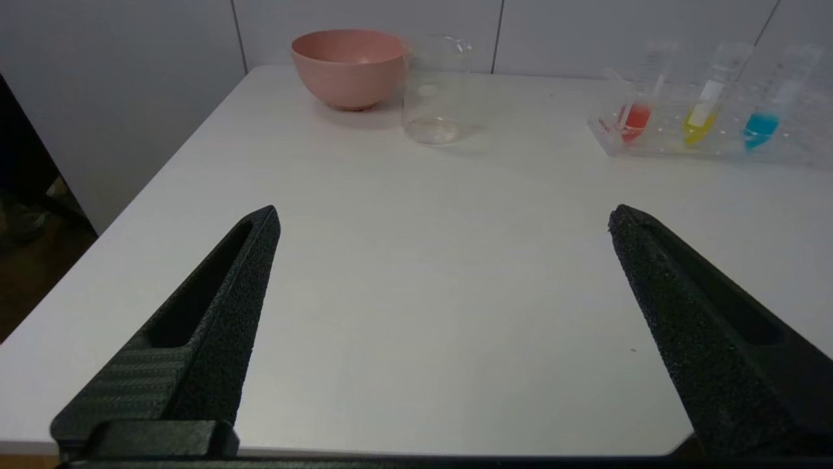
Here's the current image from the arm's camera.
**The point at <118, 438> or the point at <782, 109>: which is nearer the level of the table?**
point at <782, 109>

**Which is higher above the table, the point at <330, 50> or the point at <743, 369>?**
point at <743, 369>

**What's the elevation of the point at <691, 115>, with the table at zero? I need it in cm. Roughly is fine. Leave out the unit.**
4

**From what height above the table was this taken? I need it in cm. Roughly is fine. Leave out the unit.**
25

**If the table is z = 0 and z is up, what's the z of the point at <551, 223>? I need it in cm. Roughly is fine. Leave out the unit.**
0

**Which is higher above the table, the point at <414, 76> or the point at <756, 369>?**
point at <756, 369>

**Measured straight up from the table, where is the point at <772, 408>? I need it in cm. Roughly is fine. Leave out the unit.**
19

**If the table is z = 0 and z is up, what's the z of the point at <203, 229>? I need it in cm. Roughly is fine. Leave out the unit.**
0

